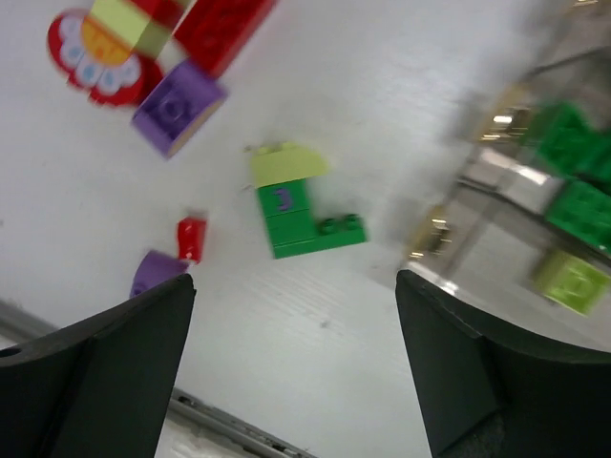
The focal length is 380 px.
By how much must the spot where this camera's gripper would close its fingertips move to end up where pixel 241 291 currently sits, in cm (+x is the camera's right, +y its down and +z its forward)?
(-4.6, 2.7, 14.1)

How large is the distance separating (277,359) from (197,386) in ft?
0.24

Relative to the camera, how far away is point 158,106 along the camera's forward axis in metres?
0.24

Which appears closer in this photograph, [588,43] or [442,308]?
[442,308]

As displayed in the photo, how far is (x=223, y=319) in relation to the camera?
11.70 inches

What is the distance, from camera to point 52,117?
0.27 m

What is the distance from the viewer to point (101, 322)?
9.4 cm

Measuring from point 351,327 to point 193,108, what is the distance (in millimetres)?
194

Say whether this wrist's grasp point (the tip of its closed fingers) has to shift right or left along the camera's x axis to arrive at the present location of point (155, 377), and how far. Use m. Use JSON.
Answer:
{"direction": "left", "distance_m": 0.040}

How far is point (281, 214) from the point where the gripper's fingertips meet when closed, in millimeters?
97

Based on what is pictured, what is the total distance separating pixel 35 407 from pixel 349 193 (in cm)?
22.4

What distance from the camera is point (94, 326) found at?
0.301 ft

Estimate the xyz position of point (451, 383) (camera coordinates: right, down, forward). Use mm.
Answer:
(36, 38, 94)

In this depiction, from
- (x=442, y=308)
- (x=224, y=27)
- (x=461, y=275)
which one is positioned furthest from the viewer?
(x=461, y=275)

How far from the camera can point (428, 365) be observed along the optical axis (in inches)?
4.40

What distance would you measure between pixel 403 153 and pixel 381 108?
0.03m

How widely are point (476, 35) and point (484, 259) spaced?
14.9 centimetres

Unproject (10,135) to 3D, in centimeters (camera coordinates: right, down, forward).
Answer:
(-21.5, -6.9, 27.0)

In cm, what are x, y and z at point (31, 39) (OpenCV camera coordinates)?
(-18.6, -13.0, 25.2)

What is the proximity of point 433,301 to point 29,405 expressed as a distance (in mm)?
94

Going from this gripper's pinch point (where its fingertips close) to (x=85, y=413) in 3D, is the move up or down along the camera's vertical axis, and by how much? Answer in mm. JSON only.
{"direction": "down", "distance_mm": 18}

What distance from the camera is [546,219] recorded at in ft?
0.85

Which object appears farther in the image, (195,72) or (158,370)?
(195,72)

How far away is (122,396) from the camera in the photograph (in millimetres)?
92

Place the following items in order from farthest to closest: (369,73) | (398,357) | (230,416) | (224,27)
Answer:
(230,416)
(398,357)
(369,73)
(224,27)

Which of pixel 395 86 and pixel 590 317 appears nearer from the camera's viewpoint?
pixel 395 86

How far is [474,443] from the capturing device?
0.268 ft
